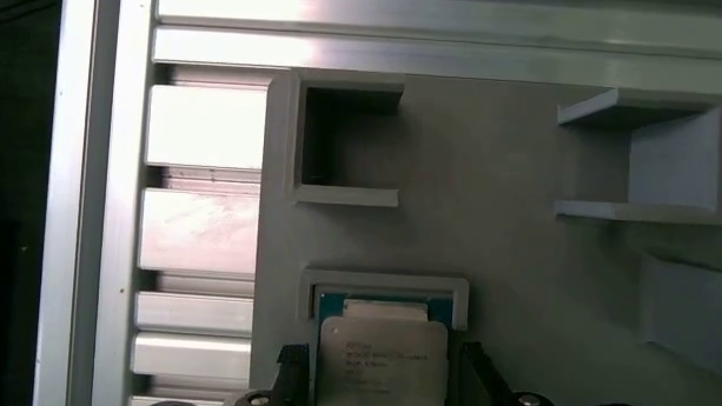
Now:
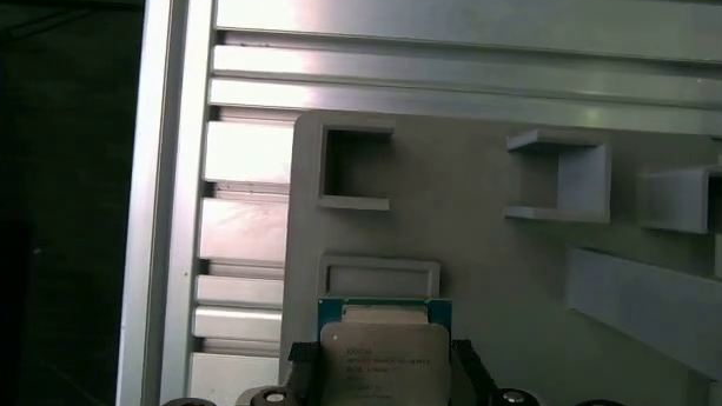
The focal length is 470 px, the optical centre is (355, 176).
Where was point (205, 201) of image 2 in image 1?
[148, 193]
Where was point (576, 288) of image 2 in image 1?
[656, 315]
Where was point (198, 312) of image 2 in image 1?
[139, 341]
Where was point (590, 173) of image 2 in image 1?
[690, 153]
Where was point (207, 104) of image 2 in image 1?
[151, 61]
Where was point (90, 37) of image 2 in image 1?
hidden
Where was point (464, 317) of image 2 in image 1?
[499, 352]
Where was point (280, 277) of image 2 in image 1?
[250, 294]
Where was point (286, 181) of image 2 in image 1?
[258, 166]
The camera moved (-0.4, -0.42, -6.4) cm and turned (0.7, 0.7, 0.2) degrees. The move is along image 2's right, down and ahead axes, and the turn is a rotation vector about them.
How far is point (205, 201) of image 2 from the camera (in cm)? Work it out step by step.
In image 1: (148, 193)
Lens distortion: small
Corrected for the turn = (148, 193) rotated by (-0.7, -0.7, -0.2) degrees = (141, 200)
Shift in x = 141 - 205 = -64 px
Pixels from centre = 141 - 355 = -214 px
Depth = (focal length * move right - pixels from centre * move ahead) / shift = (470 * (-0.4) - (-214) * (-6.4)) / (-64) = (-188 - 1369.6) / (-64) = -1557.6 / (-64) = 24.3 cm
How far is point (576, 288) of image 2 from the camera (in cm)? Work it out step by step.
In image 1: (656, 315)
Lens distortion: small
Corrected for the turn = (656, 315) rotated by (-0.7, -0.7, -0.2) degrees = (650, 319)
Shift in x = 650 - 576 = 74 px
Pixels from centre = 650 - 355 = 295 px
Depth = (focal length * move right - pixels from centre * move ahead) / shift = (470 * (-0.4) - 295 * (-6.4)) / 74 = (-188 - (-1888)) / 74 = 1700 / 74 = 23.0 cm
